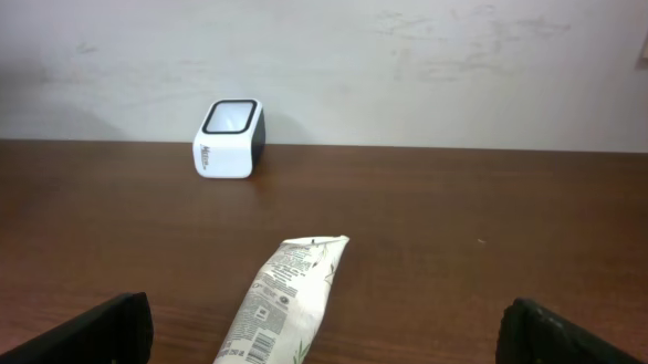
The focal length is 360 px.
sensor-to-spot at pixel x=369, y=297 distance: 32.7 cm
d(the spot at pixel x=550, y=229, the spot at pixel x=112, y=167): 65.1 cm
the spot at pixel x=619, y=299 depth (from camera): 31.2 cm
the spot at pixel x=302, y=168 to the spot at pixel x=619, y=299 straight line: 40.6 cm
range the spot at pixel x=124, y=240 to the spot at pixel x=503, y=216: 45.3 cm
